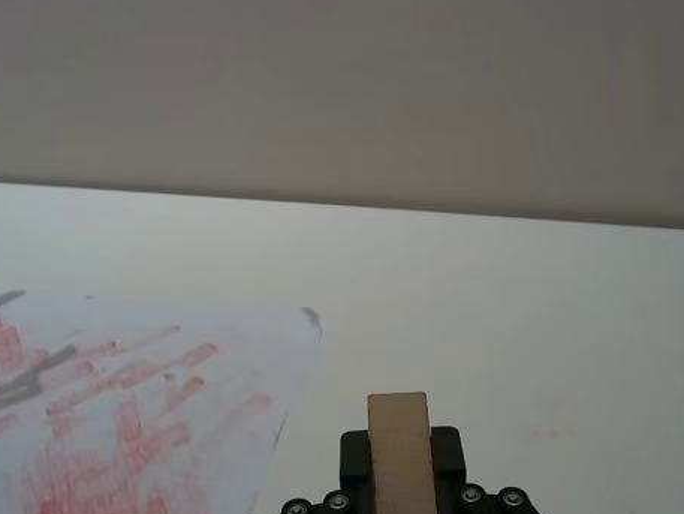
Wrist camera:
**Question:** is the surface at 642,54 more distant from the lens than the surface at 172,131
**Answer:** no

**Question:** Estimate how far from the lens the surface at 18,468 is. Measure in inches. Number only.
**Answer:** 12.1

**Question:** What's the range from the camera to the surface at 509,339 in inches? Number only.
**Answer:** 13.2

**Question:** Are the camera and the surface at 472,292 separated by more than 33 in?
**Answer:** no

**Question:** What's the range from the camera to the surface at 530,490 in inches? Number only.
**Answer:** 10.2

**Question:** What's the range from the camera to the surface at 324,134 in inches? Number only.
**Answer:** 17.3

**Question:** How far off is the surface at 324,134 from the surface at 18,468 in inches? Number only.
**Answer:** 11.2

